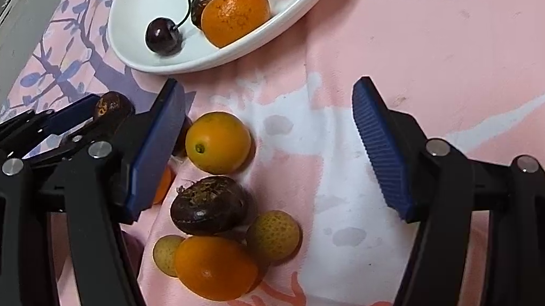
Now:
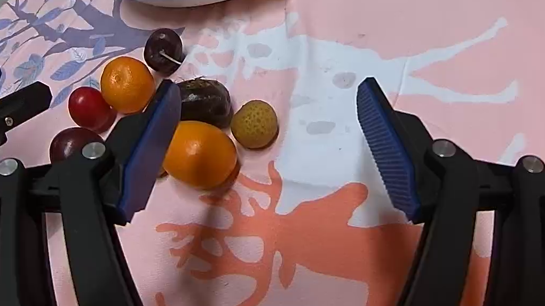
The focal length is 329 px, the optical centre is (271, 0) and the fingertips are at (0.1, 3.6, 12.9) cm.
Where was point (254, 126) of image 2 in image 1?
[271, 247]
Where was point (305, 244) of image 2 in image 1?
out of view
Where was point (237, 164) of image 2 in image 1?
[258, 276]
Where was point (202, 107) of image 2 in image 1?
[212, 226]
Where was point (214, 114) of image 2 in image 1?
[228, 228]
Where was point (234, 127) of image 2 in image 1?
[251, 244]
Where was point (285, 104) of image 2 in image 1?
[308, 206]
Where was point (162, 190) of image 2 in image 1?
[188, 293]
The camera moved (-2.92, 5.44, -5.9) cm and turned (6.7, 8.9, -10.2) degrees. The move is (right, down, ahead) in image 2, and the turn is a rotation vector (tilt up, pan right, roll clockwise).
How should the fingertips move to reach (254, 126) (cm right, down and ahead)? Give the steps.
In image 1: (271, 247)
Lens distortion: too large to triangulate
Depth ≈ 15.8 cm
Right of the camera ≈ -0.8 cm
Down from the camera ≈ 6.4 cm
Offset = (right, down, depth) - fingertips = (-0.8, 6.4, 15.8) - (0.1, 3.6, 12.9) = (-0.9, 2.8, 2.9) cm
Between the fingers? no
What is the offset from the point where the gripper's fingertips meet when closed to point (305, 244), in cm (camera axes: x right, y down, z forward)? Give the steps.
In image 1: out of view, so can't triangulate
Depth ≈ 11.8 cm
Right of the camera ≈ 1.5 cm
Down from the camera ≈ 11.1 cm
Offset = (right, down, depth) - fingertips = (1.5, 11.1, 11.8) - (0.1, 3.6, 12.9) = (1.4, 7.5, -1.1) cm
Between the fingers? no
